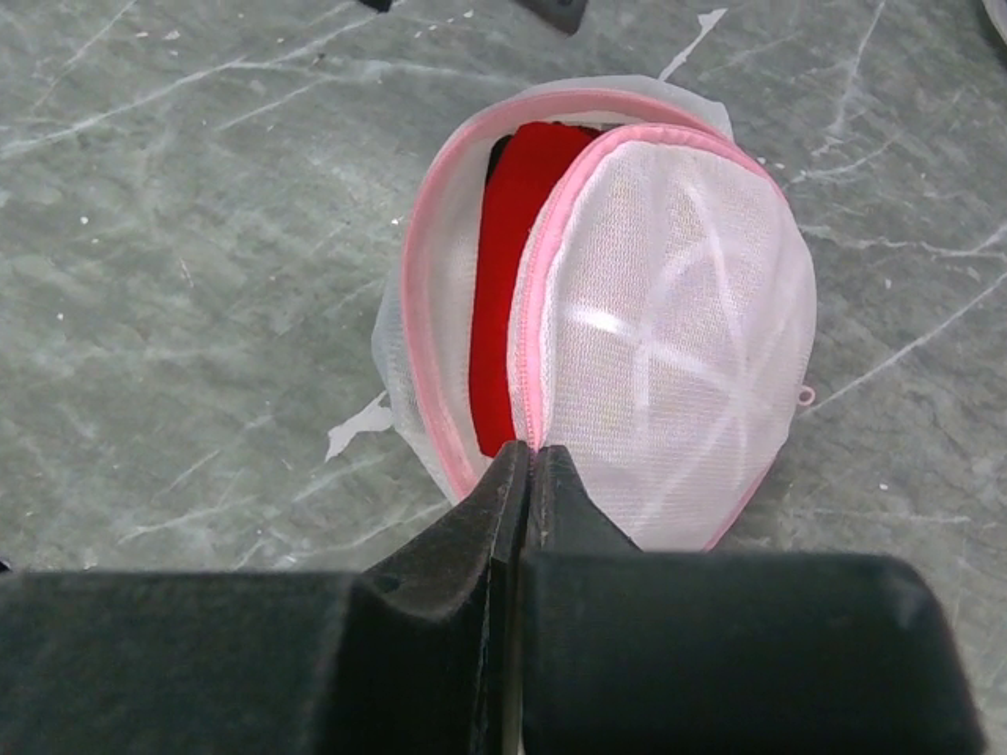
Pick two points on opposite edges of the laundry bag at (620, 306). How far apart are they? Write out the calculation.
True span ~ 13.5 cm
Endpoints: (402, 253), (809, 353)
Span in pixels = sqrt((809 - 402)**2 + (353 - 253)**2) = 419 px
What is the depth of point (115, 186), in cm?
30.1
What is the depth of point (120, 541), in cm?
26.4
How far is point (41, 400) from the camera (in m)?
0.273
